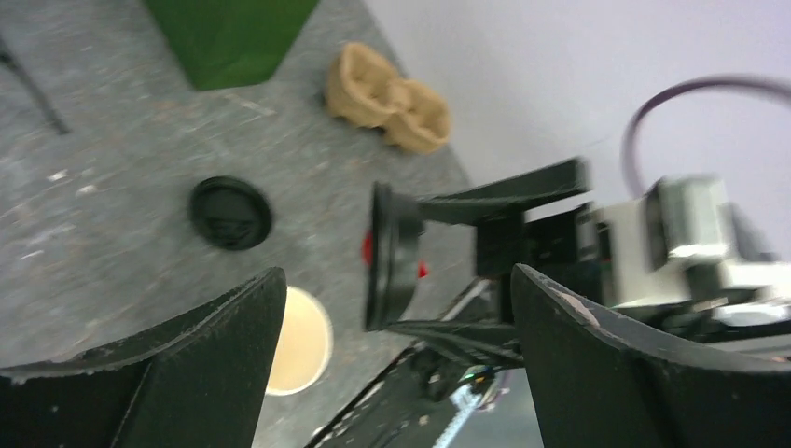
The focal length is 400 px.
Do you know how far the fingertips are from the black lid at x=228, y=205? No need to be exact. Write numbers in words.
Fifteen inches.
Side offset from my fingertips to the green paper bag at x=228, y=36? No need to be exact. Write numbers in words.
Seven inches left.
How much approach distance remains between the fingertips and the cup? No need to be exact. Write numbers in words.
Two inches.
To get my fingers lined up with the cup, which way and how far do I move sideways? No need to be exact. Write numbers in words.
Three inches left.
